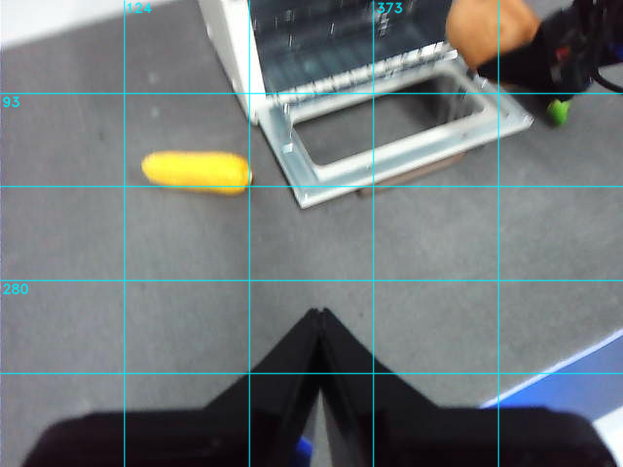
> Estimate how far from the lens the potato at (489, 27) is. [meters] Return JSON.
{"result_m": 0.400}
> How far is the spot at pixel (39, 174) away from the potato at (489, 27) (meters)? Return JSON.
{"result_m": 0.539}
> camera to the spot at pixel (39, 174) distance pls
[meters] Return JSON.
{"result_m": 0.557}
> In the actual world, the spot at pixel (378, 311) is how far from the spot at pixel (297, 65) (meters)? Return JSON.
{"result_m": 0.355}
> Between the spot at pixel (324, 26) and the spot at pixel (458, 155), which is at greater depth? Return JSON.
{"result": "spot at pixel (324, 26)"}
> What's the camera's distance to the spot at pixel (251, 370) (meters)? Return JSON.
{"result_m": 0.092}
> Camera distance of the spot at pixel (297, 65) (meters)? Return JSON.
{"result_m": 0.601}
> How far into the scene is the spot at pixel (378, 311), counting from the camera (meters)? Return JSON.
{"result_m": 0.448}
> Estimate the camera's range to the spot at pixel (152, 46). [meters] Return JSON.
{"result_m": 0.683}
